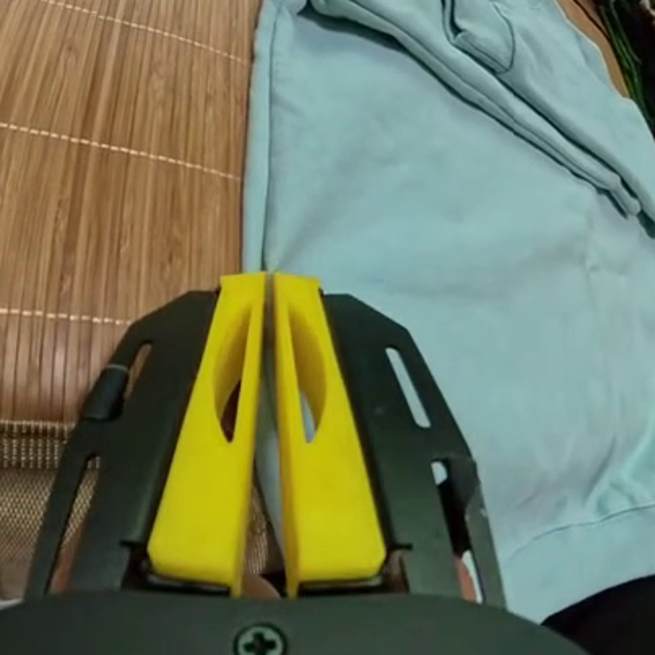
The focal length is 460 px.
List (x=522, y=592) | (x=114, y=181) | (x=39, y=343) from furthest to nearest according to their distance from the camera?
(x=522, y=592)
(x=114, y=181)
(x=39, y=343)

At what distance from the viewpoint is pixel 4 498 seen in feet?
0.393

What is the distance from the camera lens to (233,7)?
208 mm

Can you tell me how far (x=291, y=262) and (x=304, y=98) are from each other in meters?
0.096

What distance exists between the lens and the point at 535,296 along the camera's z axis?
0.314 meters

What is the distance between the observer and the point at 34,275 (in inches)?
5.25

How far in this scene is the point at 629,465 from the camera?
40.0 cm

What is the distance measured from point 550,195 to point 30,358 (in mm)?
398

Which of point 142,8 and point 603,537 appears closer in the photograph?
point 142,8

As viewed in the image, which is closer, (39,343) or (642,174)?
(39,343)

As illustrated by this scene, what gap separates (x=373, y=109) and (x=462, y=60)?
4.31 inches

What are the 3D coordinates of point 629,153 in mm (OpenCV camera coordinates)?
(387, -205, 487)

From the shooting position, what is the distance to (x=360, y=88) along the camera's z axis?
0.818 feet

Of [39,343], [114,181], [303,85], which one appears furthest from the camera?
[303,85]

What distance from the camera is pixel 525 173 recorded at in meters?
0.351

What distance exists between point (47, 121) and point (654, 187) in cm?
66.3

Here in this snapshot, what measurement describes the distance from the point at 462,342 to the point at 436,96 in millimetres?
172

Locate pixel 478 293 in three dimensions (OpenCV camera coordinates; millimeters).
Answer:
(92, -20, 273)

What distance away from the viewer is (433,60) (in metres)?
0.284

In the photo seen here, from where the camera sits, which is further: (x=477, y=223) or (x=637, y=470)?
(x=637, y=470)

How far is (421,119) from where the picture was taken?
0.914ft

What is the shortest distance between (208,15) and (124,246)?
139mm

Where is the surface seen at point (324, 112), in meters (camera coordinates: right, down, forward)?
(0.001, -0.114, 0.228)
